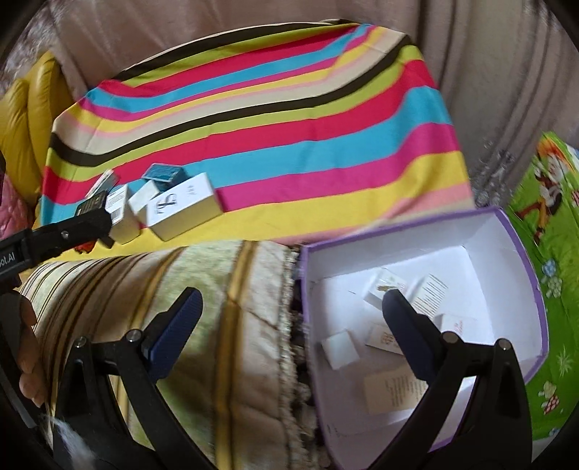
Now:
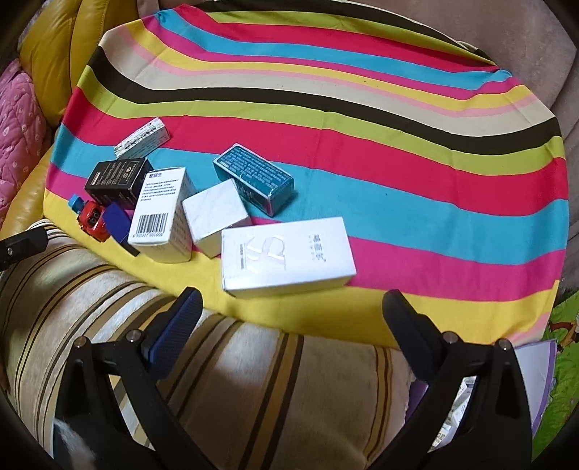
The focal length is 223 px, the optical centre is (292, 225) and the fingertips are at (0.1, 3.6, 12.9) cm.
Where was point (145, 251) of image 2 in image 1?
[112, 234]
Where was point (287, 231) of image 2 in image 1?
[176, 189]
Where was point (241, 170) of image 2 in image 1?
[156, 174]
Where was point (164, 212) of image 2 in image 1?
[119, 207]
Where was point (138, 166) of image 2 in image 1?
[102, 195]
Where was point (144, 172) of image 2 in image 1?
[106, 196]
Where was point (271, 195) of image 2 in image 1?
[171, 179]
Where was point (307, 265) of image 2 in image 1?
[186, 199]
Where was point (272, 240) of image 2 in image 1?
[170, 196]
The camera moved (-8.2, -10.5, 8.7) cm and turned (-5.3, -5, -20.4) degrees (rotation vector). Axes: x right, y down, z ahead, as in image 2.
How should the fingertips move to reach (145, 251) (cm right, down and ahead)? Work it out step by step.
Match in image 1: (112, 234)
Lens distortion: too large to triangulate
Estimated depth ≈ 14.2 cm
Right of the camera ≈ -11.2 cm
Down from the camera ≈ 2.0 cm
From the fingertips = (right, down, depth) - fingertips = (-11.2, 2.0, 14.2) - (0.1, 3.6, 12.9) = (-11.3, -1.6, 1.3) cm
Would closing now pinch that exact spot? no
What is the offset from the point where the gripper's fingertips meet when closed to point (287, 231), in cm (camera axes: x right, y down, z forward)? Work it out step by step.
Match in image 1: (176, 189)
Lens distortion: too large to triangulate
Estimated depth ≈ 14.2 cm
Right of the camera = (x - centre x) × depth / focal length = (287 - 292) × 14.2 / 223 = -0.3 cm
Down from the camera = (y - centre y) × depth / focal length = (231 - 225) × 14.2 / 223 = 0.4 cm
From the fingertips = (right, down, depth) - fingertips = (-0.3, 0.4, 14.2) - (0.1, 3.6, 12.9) = (-0.4, -3.2, 1.3) cm
Would closing now pinch that exact spot? no
